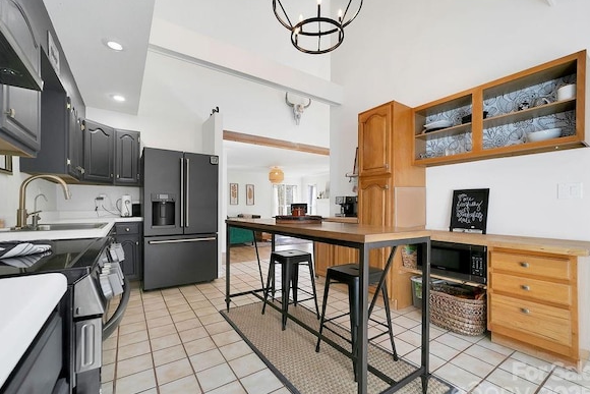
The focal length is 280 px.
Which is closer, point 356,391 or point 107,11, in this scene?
point 356,391

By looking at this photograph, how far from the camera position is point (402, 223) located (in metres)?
2.94

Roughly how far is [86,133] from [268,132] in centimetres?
325

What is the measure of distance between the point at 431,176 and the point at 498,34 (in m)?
1.44

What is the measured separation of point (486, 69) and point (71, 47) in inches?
149

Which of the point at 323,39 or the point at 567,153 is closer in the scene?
the point at 567,153

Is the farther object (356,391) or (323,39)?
(323,39)

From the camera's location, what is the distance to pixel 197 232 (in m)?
3.79

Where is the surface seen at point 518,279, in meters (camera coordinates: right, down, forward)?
(1.68, 0.62, 2.08)

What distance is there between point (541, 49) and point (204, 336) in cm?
379

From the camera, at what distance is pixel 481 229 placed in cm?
267

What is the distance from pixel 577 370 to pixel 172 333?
302 centimetres

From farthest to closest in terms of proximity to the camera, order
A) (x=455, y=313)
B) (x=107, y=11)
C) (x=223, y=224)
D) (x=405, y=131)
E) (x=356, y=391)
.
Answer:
(x=223, y=224)
(x=405, y=131)
(x=455, y=313)
(x=107, y=11)
(x=356, y=391)

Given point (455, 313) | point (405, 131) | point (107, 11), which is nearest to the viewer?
point (107, 11)

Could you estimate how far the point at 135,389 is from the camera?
1669mm

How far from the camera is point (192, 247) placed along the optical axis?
3.74 m

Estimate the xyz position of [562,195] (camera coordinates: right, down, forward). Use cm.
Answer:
(217, 0, 227)

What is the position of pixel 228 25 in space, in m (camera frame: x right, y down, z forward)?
(-0.98, -2.50, 4.10)

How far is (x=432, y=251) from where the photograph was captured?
267 centimetres

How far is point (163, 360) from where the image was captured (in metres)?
1.97

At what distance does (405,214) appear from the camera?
298 centimetres

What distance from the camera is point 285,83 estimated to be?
11.8 ft

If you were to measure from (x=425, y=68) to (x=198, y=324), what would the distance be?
3.65m
